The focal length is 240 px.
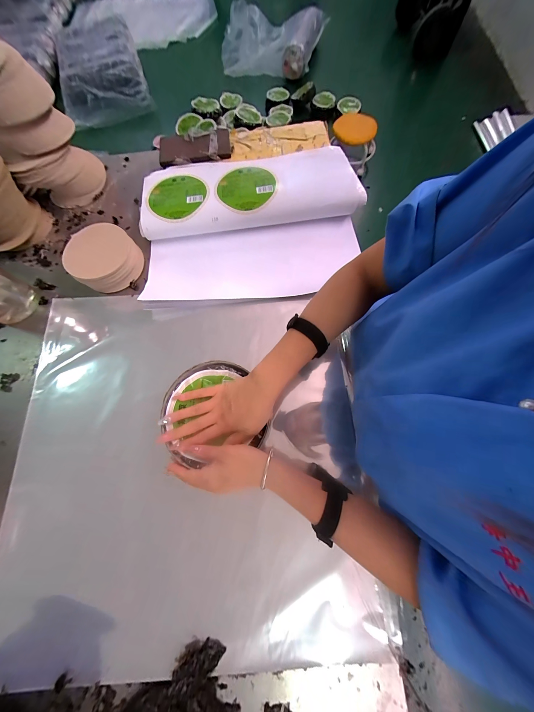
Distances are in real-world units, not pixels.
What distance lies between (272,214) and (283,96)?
162.8 centimetres

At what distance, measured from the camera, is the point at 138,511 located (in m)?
0.417

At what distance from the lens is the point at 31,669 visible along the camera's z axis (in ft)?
1.097

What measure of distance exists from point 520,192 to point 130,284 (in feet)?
1.997

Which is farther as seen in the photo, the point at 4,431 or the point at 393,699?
the point at 4,431

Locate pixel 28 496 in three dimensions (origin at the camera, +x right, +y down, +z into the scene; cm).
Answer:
(-40.6, 24.0, 40.3)

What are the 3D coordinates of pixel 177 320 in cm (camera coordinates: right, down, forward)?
(-19.3, -7.7, 51.3)

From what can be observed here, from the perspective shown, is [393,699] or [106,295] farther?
[106,295]

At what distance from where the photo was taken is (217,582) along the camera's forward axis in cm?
36.2

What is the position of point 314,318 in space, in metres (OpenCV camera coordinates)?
(0.074, -0.058, 0.370)

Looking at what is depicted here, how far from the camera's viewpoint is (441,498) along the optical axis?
21.6 centimetres

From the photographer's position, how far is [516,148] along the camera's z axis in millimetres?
185

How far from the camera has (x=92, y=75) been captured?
1604 millimetres

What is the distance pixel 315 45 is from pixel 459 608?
2.514 meters

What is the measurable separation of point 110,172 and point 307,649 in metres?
1.077

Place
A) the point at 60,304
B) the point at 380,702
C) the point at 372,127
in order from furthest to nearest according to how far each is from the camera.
the point at 372,127 > the point at 60,304 > the point at 380,702

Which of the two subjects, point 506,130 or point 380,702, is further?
point 506,130

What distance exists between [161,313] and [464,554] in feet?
1.833

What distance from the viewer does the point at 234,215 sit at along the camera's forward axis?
52.9cm

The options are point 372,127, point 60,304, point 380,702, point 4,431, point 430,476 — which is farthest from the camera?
point 372,127

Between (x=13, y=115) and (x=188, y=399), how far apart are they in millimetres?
658

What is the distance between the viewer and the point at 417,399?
0.726 feet

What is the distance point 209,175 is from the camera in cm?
56.1
